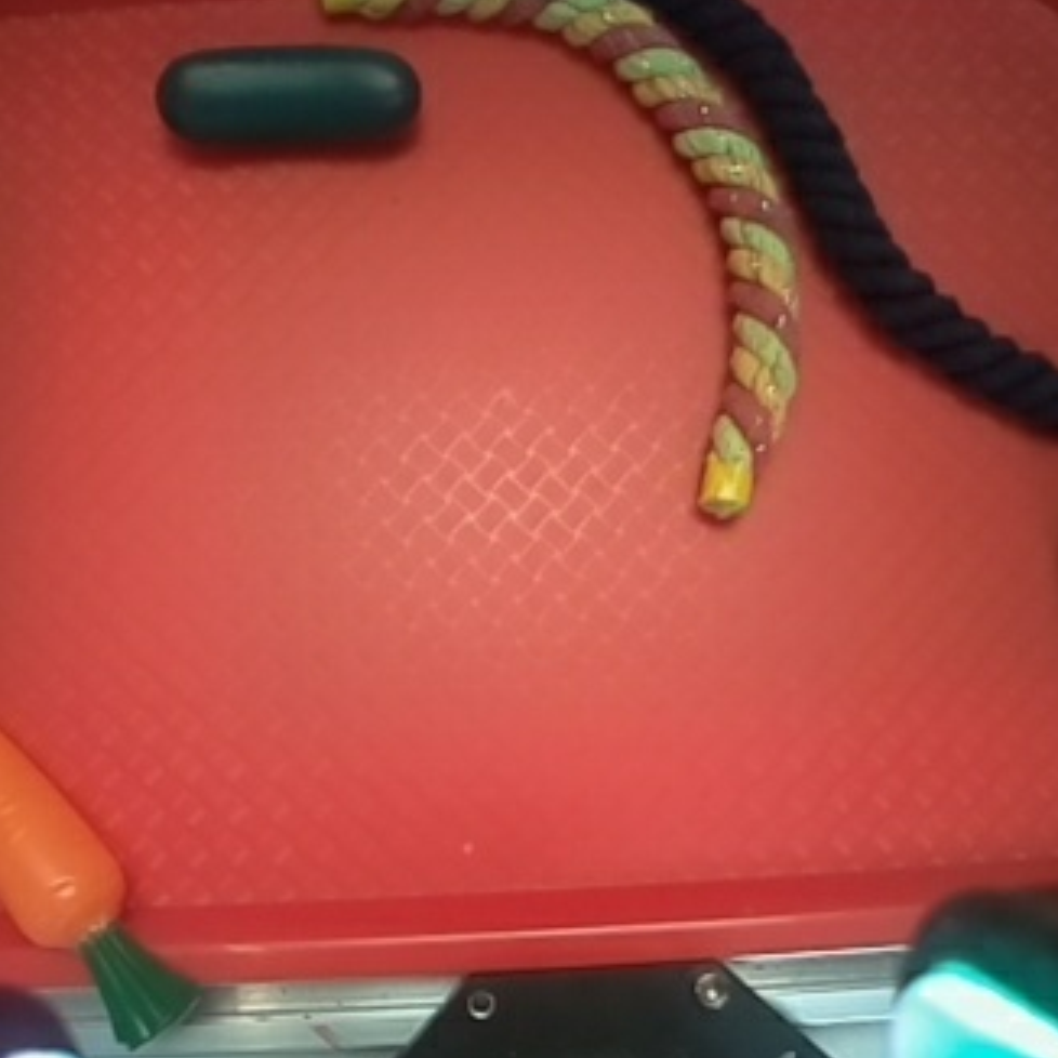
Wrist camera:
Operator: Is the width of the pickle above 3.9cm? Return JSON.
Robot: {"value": false}
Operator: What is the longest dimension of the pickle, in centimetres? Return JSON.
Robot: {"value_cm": 7.4}
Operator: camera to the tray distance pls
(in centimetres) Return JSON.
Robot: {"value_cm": 29.5}
